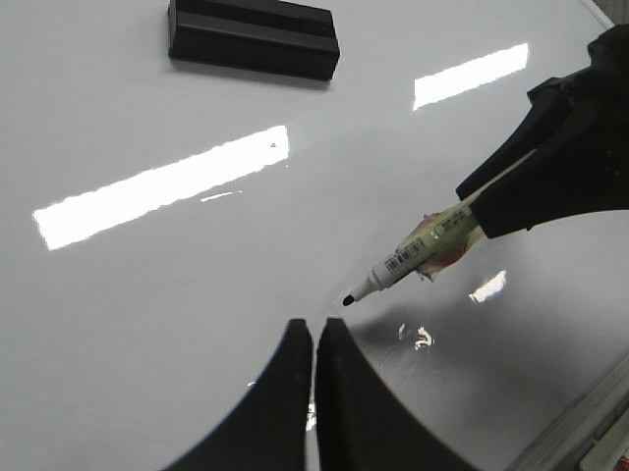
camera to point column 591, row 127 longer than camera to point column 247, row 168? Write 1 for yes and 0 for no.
0

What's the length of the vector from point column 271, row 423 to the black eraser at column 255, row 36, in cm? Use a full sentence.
Measured in 3D, the distance from point column 271, row 423 to the black eraser at column 255, row 36 is 31.6 cm.

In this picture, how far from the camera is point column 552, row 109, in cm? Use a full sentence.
The z-distance from the camera to point column 552, row 109 is 24.0 cm.

